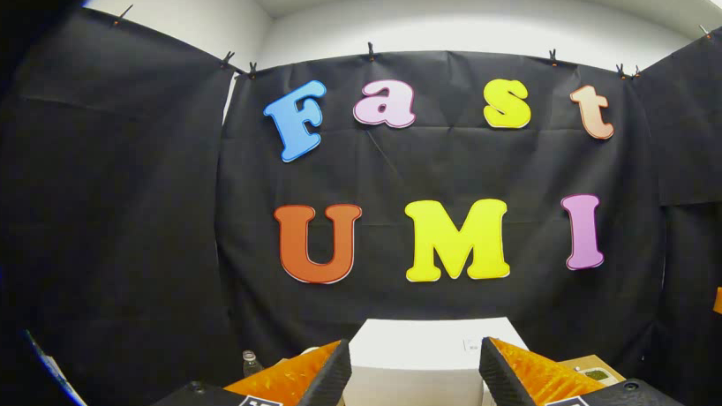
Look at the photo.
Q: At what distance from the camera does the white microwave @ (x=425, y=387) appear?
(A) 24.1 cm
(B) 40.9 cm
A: B
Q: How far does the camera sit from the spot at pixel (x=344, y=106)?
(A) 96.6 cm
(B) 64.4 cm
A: A
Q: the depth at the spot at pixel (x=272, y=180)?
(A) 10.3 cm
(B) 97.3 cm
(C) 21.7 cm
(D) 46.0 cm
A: B
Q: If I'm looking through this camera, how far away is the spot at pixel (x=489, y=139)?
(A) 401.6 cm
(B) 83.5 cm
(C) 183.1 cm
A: B
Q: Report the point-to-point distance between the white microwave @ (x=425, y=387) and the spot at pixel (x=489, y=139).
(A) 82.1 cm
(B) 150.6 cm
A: A
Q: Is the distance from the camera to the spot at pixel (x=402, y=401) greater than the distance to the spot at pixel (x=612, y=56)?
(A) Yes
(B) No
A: B
